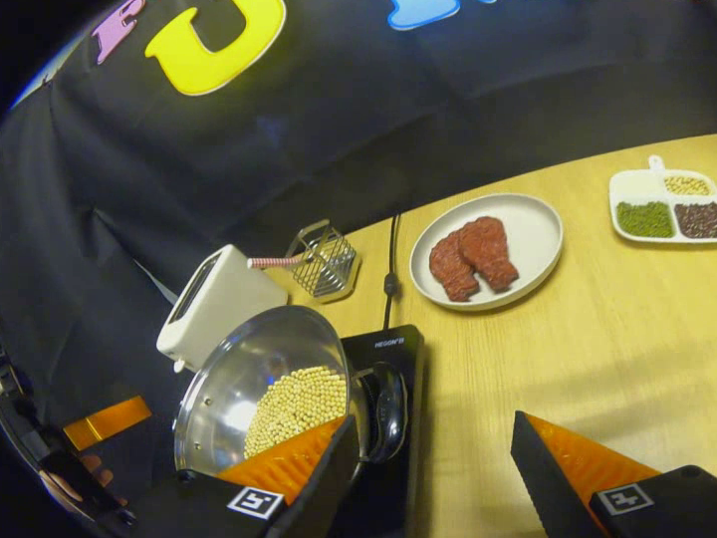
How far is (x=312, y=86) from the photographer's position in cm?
46.9

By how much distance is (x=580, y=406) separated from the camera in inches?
7.82

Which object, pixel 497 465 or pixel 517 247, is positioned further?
pixel 517 247

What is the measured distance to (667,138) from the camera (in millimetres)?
339

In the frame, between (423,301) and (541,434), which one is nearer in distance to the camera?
(541,434)

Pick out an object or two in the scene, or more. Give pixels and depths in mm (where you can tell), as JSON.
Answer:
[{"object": "divided dish", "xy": [671, 206], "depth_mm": 245}, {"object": "cooktop", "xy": [383, 529], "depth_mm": 164}, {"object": "wooden table", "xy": [690, 350], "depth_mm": 154}, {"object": "pot", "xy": [249, 376], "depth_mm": 326}, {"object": "cable", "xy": [392, 260]}]

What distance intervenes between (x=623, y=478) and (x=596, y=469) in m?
0.012

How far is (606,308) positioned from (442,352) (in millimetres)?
189

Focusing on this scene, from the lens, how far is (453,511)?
0.637 feet

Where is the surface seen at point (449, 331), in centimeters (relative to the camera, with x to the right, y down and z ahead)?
(10.5, 8.3, 35.5)

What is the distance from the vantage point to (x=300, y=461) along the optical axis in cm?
9.9

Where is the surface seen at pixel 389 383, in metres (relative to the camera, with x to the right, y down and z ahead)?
(0.023, 0.105, 0.246)

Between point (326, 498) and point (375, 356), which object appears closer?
point (326, 498)

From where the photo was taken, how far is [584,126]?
0.403m

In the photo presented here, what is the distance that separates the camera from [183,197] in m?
0.674

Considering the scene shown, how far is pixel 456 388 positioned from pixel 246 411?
231 mm

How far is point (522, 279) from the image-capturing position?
1.101ft

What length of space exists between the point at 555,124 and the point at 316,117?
0.417 m
